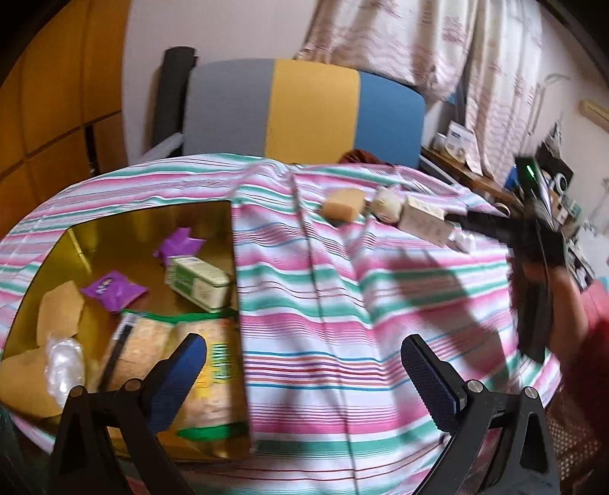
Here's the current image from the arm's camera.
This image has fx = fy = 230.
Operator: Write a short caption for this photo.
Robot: Gripper jaws reach over a striped cloth beside a gold container of mixed items.
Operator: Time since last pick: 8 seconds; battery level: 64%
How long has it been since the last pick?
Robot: It has been 8 seconds since the last pick.
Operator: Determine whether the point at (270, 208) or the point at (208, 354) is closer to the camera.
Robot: the point at (208, 354)
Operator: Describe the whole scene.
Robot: A surface covered with a pink, green and white striped cloth holds a shiny gold container with packages and crumpled items inside, and a few more small objects lie toward the back. Behind it are a grey, yellow and blue padded back and patterned curtains. Dark gripper jaws show at the bottom, and on the right a hand holds a black device with a green light.
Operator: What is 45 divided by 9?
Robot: It is 5.
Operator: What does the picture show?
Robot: It shows an indoor room where small items sit in a gold container and on a striped cloth, with black gripper jaws with blue pads in the foreground.
